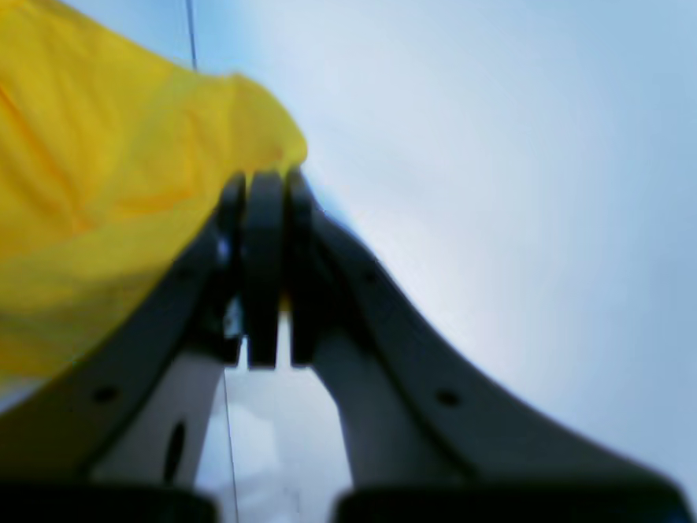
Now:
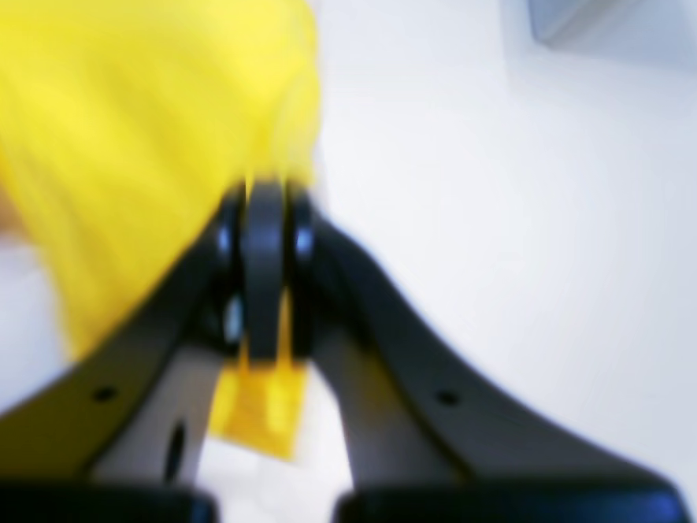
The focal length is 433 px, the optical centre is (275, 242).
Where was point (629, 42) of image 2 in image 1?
out of view
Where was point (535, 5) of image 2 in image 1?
out of view
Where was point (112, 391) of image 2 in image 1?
on the gripper
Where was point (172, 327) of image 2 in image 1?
on the gripper
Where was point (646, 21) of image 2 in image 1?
out of view
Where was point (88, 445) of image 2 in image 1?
on the gripper
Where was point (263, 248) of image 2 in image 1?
moved
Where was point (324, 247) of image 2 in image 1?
on the gripper
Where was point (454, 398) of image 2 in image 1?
on the gripper
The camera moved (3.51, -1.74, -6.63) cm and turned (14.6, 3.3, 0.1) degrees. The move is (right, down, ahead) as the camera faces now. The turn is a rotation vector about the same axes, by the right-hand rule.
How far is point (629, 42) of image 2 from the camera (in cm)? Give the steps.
Same point in image 1: out of view, so can't triangulate
Depth by eye ≈ 32.1 cm
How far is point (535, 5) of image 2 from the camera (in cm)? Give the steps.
Same point in image 1: out of view, so can't triangulate
Depth by eye ≈ 32.0 cm
